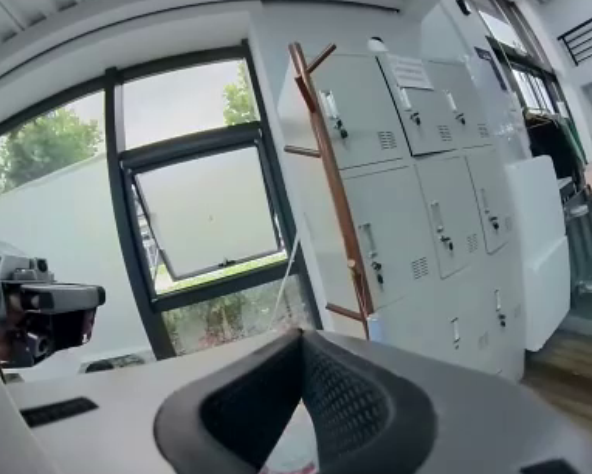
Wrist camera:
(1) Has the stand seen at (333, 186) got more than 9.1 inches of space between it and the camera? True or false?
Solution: true
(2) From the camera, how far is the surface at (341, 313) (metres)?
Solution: It's roughly 0.555 metres from the lens.
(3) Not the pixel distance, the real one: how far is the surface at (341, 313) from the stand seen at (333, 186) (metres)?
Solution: Around 0.304 metres.
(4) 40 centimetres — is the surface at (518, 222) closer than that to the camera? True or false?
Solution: false
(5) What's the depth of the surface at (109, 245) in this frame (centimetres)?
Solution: Its depth is about 116.5 centimetres.
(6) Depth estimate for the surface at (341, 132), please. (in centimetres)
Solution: Depth: 65.9 centimetres.
